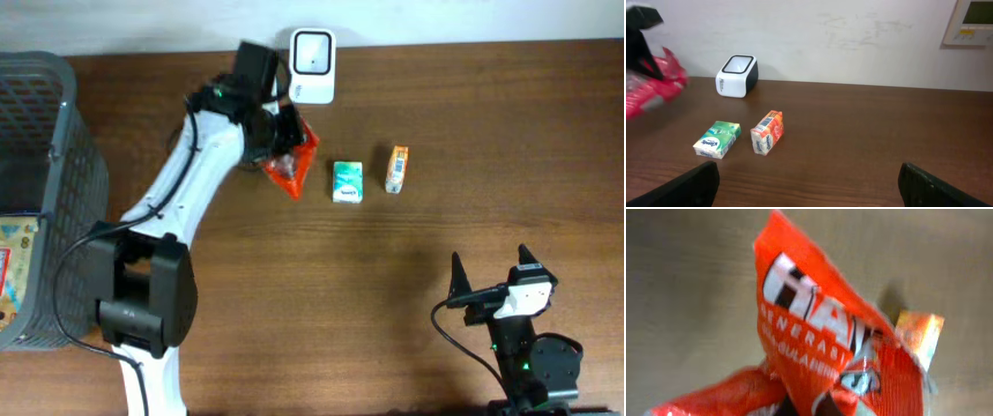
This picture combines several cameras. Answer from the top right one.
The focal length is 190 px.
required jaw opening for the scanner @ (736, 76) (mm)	119
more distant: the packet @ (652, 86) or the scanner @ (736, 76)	scanner
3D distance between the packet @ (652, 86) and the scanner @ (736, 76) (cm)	21.8
